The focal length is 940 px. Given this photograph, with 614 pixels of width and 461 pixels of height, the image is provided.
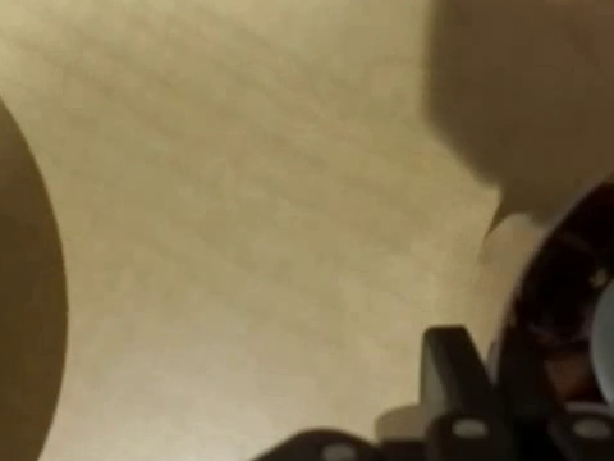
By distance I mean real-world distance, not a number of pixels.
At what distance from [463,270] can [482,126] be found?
0.114 feet

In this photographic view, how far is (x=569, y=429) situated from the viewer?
0.129 meters

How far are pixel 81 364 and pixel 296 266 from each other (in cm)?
6.1

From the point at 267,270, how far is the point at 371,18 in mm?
65

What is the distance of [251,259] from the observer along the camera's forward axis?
0.762ft

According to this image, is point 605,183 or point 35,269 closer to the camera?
point 605,183

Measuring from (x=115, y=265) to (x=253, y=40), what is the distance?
0.213 ft

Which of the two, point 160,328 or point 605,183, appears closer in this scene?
point 605,183

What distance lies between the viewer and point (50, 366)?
0.786 ft

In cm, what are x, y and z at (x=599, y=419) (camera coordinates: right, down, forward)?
(4.1, 2.7, 13.0)

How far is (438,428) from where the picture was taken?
0.127 m

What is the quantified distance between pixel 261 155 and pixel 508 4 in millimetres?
67

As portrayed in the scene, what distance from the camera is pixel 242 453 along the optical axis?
0.236 metres

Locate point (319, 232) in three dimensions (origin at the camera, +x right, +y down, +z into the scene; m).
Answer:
(0.003, 0.001, 0.230)

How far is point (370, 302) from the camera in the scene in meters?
0.229

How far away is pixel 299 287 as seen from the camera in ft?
0.759

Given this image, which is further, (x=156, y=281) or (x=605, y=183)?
(x=156, y=281)

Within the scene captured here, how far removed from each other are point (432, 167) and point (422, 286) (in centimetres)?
2.9

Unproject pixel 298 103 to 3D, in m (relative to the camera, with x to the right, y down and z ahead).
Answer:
(-0.002, -0.030, 0.228)

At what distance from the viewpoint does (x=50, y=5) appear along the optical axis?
233 mm

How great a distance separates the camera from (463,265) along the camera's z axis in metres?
0.226
